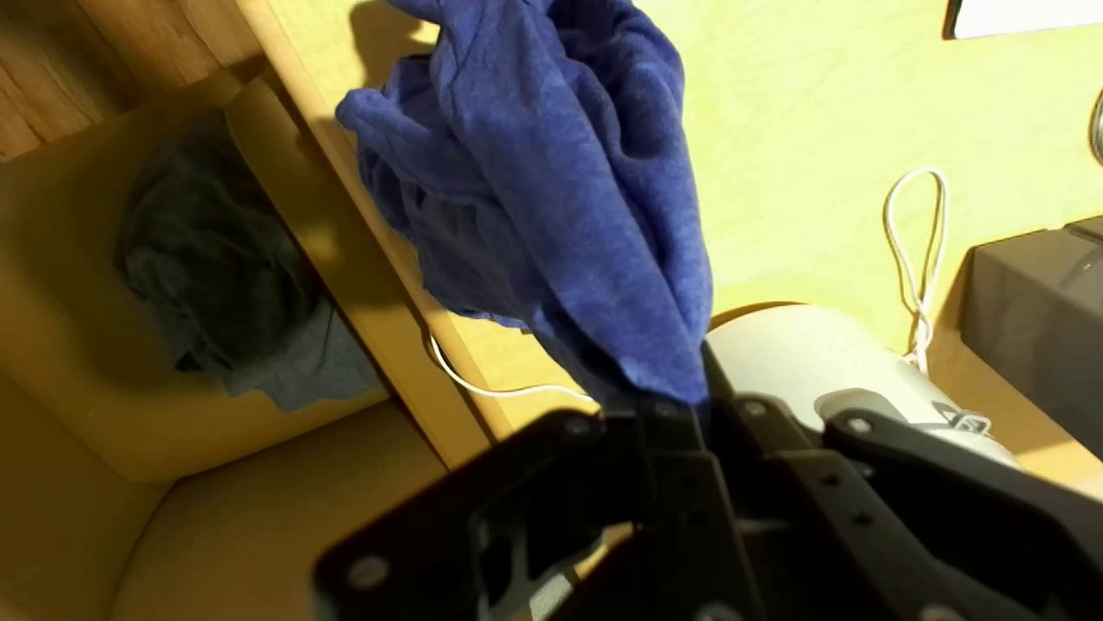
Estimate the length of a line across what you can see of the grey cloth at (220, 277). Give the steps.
Actual size ≈ 37.6 cm
Opposite edges: (150, 160), (298, 407)
Apparent size = √((298 − 150)² + (407 − 160)²) = 288 px
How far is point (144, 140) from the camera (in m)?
0.77
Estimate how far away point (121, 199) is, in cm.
77.1
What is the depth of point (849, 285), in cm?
64.3
